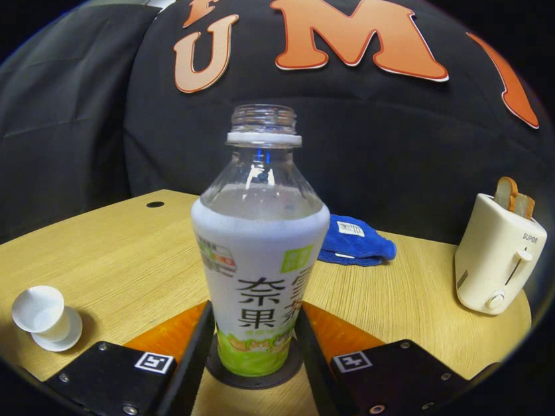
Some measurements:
Guess how far the spot at (245,231) is from the lens.
Answer:
That's 6.7 centimeters.
I'd like to know which is nearer the camera: the spot at (255,369) or the spot at (413,284).
Answer:
That would be the spot at (255,369).
From this vantage point, how far off is the spot at (189,134)?
Answer:
Maybe 55.9 centimeters.
What's nearer the camera in this picture, the spot at (146,362) or the spot at (414,128)?
Answer:
Going with the spot at (146,362).
How far do you reckon the spot at (413,284) is from the spot at (255,369)?
Answer:
About 26.7 centimeters apart.
